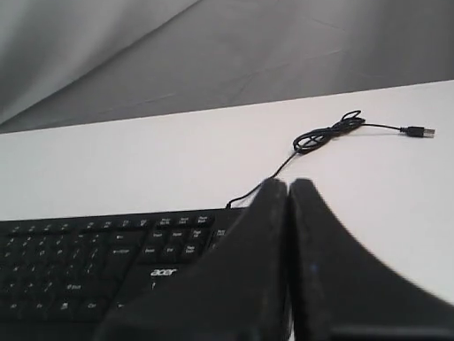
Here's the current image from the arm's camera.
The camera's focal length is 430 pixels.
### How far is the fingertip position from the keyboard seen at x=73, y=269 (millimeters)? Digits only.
341

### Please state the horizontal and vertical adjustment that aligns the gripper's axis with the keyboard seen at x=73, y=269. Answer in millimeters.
left: 182, then down: 192

